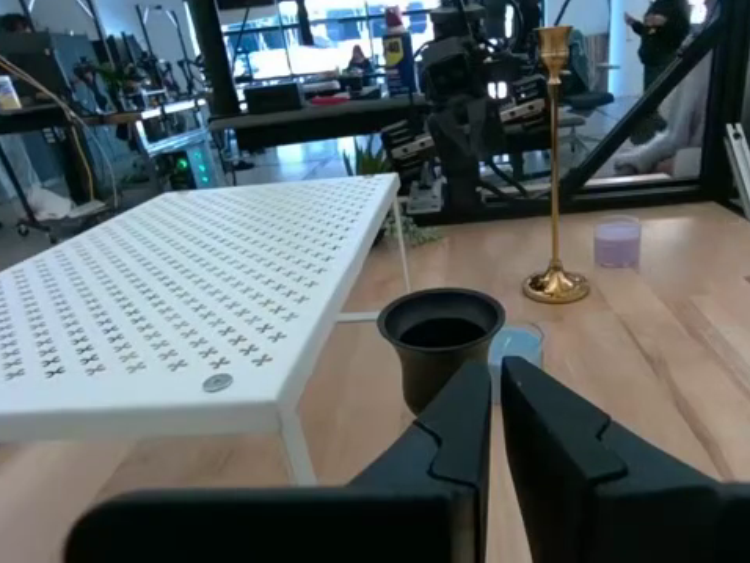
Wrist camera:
1. How much lateral travel brings the tool tip in line with the brass candlestick at (554, 287)?
0.099 m to the right.
2. Is the brass candlestick at (554, 287) beyond where the jaws end up after a 0.17 m advance along their pointing direction?
Yes.
